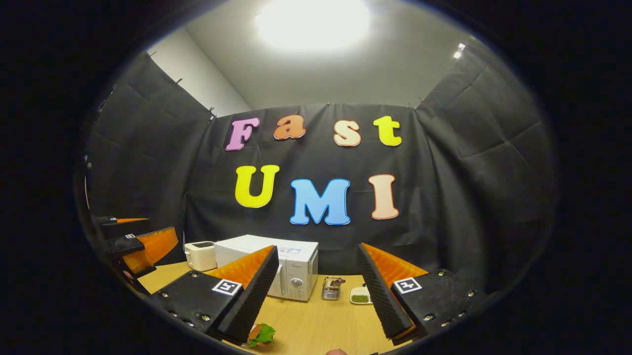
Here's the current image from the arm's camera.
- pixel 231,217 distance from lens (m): 0.905
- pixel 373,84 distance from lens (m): 1.842
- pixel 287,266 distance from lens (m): 0.462
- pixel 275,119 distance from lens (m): 1.099
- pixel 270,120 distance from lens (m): 1.101
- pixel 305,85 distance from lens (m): 2.028
